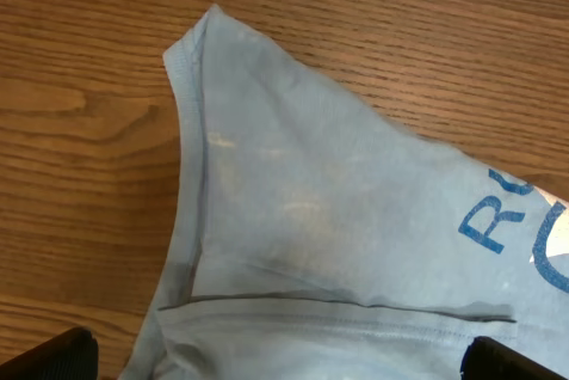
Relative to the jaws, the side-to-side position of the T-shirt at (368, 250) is 47 mm to the right.
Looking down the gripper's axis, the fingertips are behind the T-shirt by 114 mm.
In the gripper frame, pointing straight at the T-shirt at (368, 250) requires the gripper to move down.
